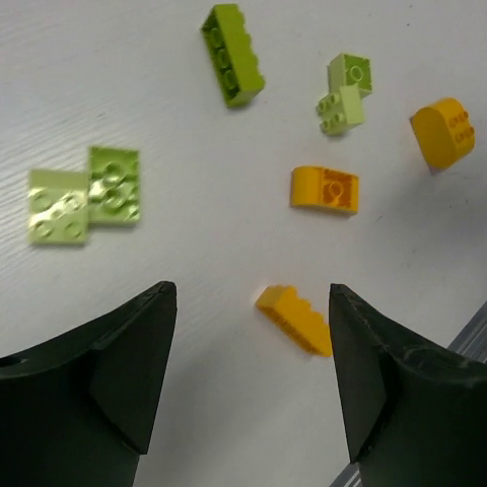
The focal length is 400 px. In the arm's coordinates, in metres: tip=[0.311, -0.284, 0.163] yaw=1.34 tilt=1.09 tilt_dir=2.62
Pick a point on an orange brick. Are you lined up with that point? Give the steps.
Orange brick: pixel (295, 320)
Spot straight below the gripper: (159, 295)
Offset right in the image: about 0.093 m
Offset up in the image: about -0.018 m
Image right, in the arm's axes = (cos(yaw), sin(yaw)) = (cos(1.34), sin(1.34)) = (0.229, 0.973)
Image up, in the arm's axes = (-sin(yaw), cos(yaw)) = (-0.973, 0.229)
Move = offset right * image right + offset up * image up = 0.093 * (0.229, 0.973) + (-0.018) * (-0.973, 0.229) = (0.039, 0.086) m
Goal = tip + move = (0.311, -0.284) + (0.039, 0.086) = (0.350, -0.198) m
Distance to move = sqrt(0.039^2 + 0.086^2) = 0.094 m
Lined up (within 0.02 m)? 0.094 >= 0.02, so no
